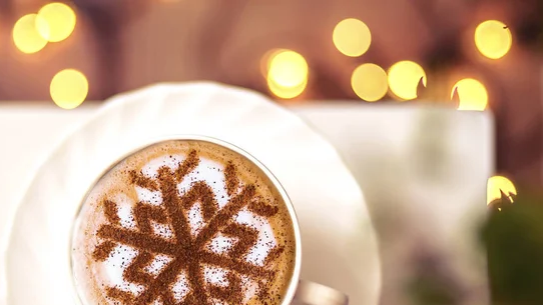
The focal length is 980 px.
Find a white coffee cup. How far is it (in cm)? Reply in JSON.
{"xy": [292, 293], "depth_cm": 40.7}
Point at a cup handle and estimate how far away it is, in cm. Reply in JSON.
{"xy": [322, 297], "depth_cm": 40.6}
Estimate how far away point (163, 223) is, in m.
0.424
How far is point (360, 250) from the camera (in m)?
0.446
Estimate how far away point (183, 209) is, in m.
0.425
